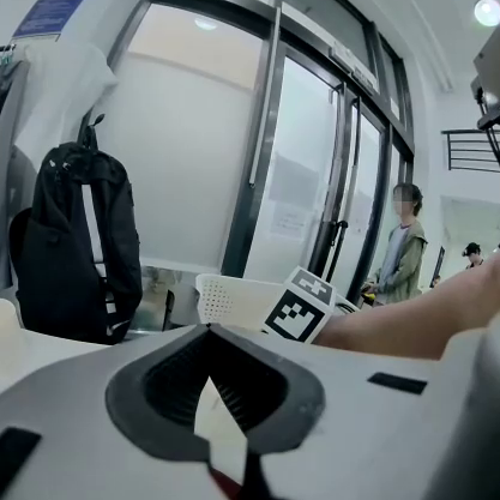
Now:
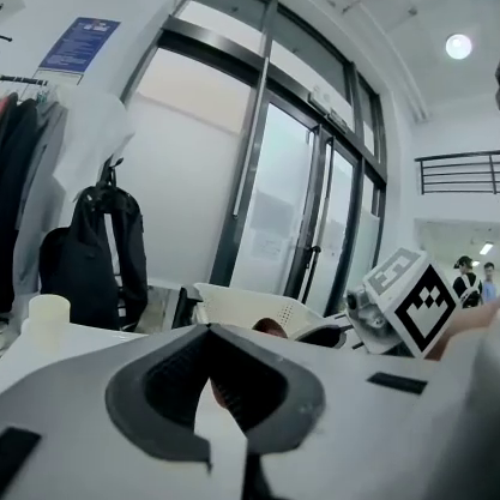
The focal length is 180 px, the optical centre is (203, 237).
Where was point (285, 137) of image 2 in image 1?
[307, 94]
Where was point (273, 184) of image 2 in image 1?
[295, 148]
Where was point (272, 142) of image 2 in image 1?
[292, 100]
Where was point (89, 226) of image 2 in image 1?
[52, 200]
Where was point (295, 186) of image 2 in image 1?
[320, 151]
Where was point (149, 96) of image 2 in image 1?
[143, 53]
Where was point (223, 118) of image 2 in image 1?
[234, 73]
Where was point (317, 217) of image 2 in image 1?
[343, 188]
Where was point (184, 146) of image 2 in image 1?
[187, 105]
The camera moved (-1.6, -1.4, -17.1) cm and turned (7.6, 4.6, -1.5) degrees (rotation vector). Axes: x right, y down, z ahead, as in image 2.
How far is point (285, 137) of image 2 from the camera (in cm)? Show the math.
Match in image 1: (307, 94)
Lens distortion: too large to triangulate
Depth ~ 140.6 cm
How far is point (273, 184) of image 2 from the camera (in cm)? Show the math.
Match in image 1: (295, 148)
Lens distortion: too large to triangulate
Depth ~ 139.2 cm
